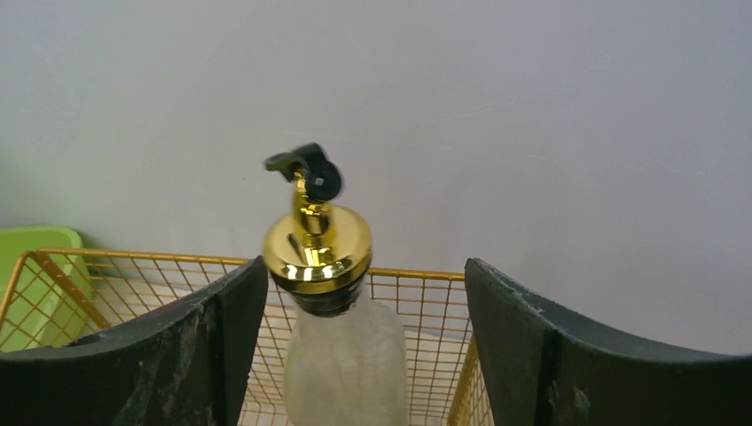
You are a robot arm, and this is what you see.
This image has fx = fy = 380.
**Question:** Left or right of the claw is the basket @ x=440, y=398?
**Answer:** Right.

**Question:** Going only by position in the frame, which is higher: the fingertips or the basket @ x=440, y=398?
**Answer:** The fingertips.

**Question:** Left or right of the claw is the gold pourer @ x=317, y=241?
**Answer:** Left.

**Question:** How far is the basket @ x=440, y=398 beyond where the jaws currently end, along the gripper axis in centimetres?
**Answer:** 2.2 cm.

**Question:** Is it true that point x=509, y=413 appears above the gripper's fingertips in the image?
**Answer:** No.

